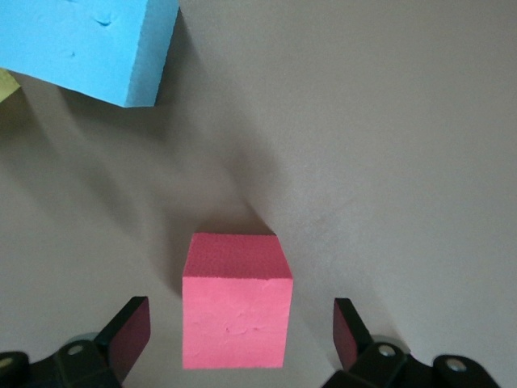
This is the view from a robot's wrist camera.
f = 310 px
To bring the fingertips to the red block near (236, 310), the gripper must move 0.002 meters to the left, 0.006 meters up and 0.008 meters back.
